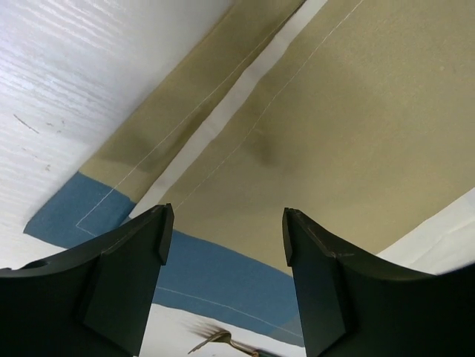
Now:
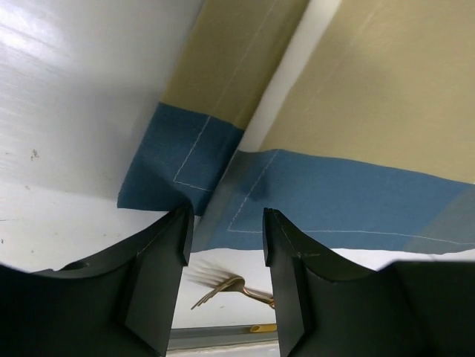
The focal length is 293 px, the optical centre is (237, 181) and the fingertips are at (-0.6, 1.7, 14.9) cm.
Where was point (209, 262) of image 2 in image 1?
[203, 319]
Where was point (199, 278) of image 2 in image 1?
[195, 329]
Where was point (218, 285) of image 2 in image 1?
[210, 337]
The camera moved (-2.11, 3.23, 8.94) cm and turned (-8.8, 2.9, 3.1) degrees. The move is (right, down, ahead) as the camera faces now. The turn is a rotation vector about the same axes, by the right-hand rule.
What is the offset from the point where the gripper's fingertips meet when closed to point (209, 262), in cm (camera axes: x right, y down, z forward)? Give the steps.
Same point in image 1: (203, 319)
Lens distortion: small
Without the rotation = (203, 319) rotated by (8.8, -2.9, -3.1) degrees = (196, 270)
Parallax in x = 196 - 209 = -13 px
Pixels from centre = 196 - 237 = -41 px
Depth = (focal length * move right - pixels from centre * move ahead) / parallax = (293 * (-2.11) - (-41) * 8.94) / (-13) = (-618.23 - (-366.54)) / (-13) = -251.69 / (-13) = 19.4 cm
Right of the camera = (x - centre x) * depth / focal length = (209 - 237) * 19.4 / 293 = -1.9 cm
Down from the camera = (y - centre y) * depth / focal length = (262 - 181) * 19.4 / 293 = 5.4 cm
From the fingertips = (right, down, depth) - fingertips = (-1.9, 5.4, 19.4) - (-0.6, 1.7, 14.9) = (-1.3, 3.7, 4.5) cm
If I closed now, would that point be between the fingertips? no
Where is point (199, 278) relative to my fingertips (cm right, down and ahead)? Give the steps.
Same point in image 1: (195, 329)
Lens distortion: small, but the point shifts too little to triangulate reliably
Depth ~ 20.6 cm
Right of the camera = (x - centre x) * depth / focal length = (199 - 237) * 20.6 / 293 = -2.7 cm
Down from the camera = (y - centre y) * depth / focal length = (278 - 181) * 20.6 / 293 = 6.8 cm
From the fingertips = (right, down, depth) - fingertips = (-2.7, 6.8, 20.6) - (-0.6, 1.7, 14.9) = (-2.1, 5.1, 5.7) cm
If I closed now, would that point be between the fingertips? no
